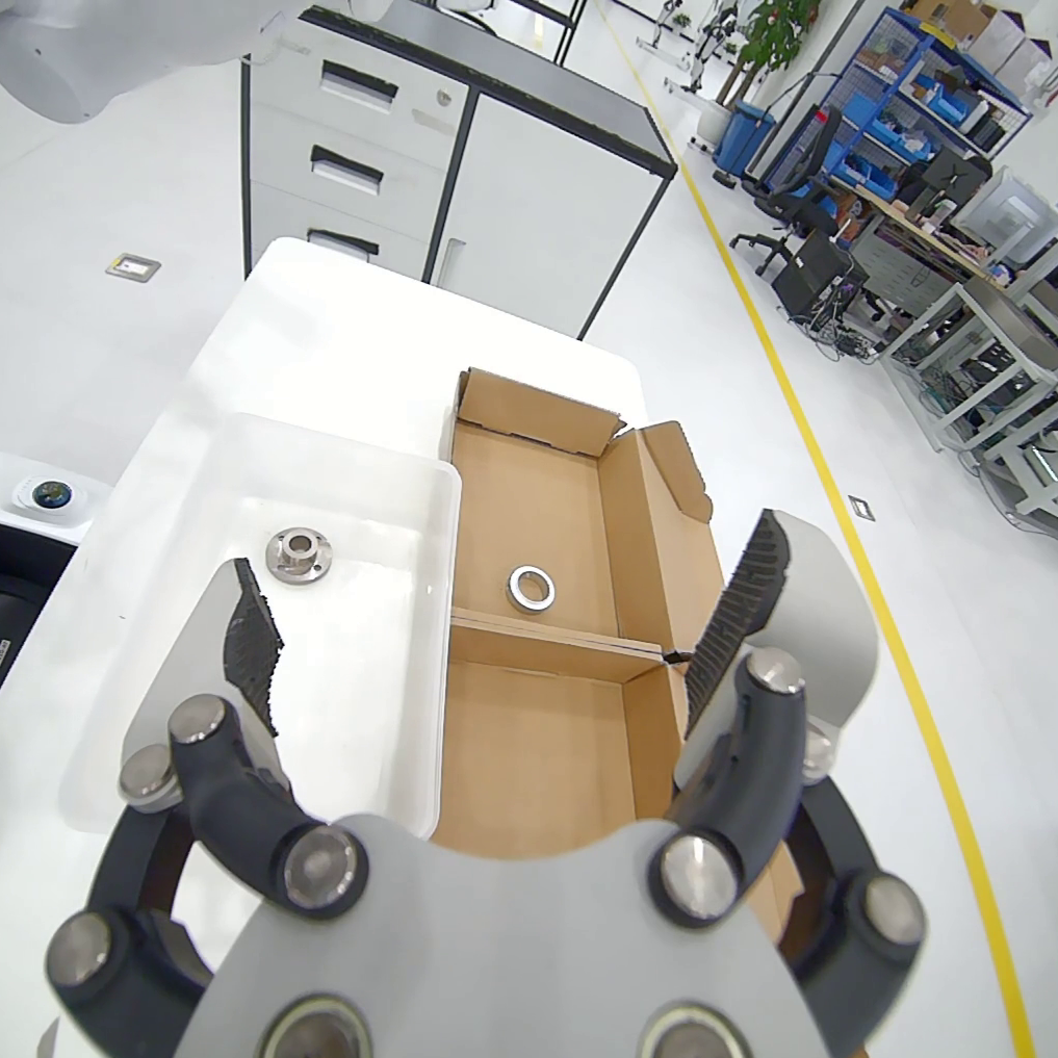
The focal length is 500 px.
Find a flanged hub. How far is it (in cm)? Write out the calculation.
Location: (297, 552)
Edge pixels: (299, 527), (299, 585)
Size in the image = 585 - 527 = 58 px
Actual size: about 5.1 cm
Distance from the camera = focal length * actual size / size in the image = 500 * 5.1 / 58 = 44.0 cm
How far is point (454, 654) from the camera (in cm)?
44.4
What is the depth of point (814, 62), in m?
4.31
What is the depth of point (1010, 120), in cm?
398.7
